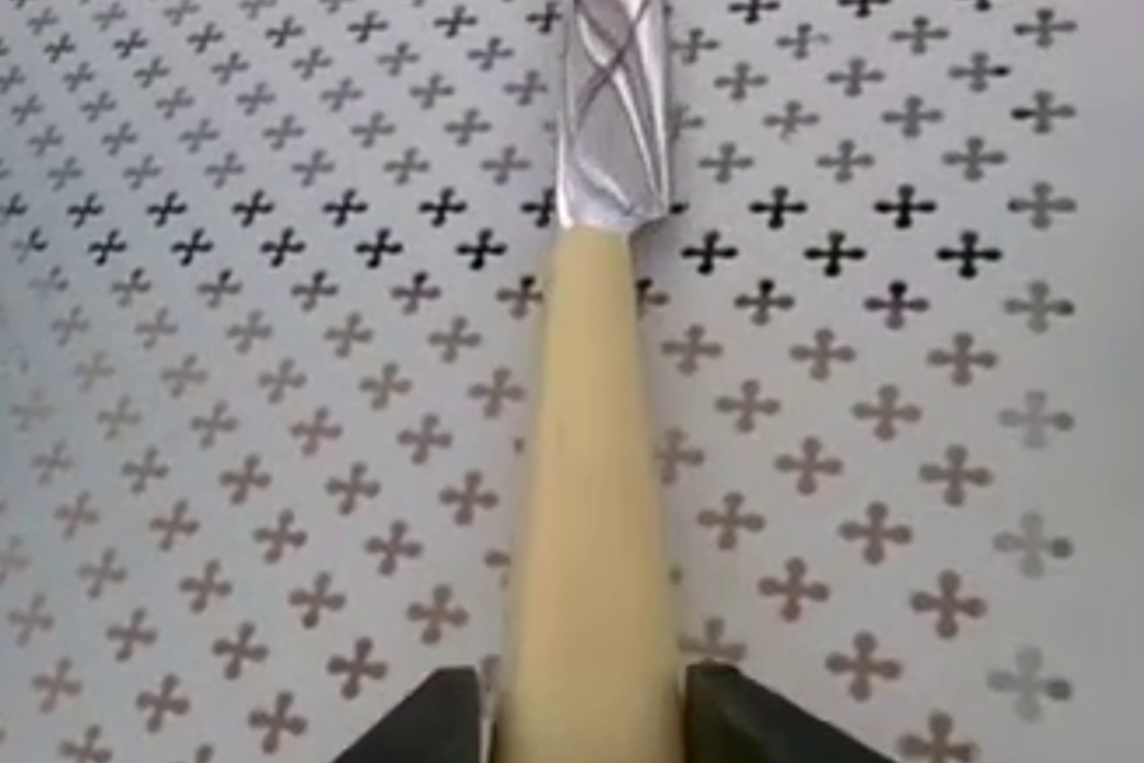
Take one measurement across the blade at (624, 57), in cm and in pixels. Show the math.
Actual size ≈ 1.5 cm
Endpoints: (565, 57), (666, 57)
Size in pixels = 666 - 565 = 101 px
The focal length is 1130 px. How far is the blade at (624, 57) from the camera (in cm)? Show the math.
Distance from the camera = focal length × actual size / size in pixels = 1130 × 1.5 / 101 = 16.8 cm
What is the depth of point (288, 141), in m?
0.182
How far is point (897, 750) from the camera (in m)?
0.111
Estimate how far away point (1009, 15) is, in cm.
15.1
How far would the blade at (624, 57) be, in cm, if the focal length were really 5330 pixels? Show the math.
Distance from the camera = focal length × actual size / size in pixels = 5330 × 1.5 / 101 = 79.2 cm
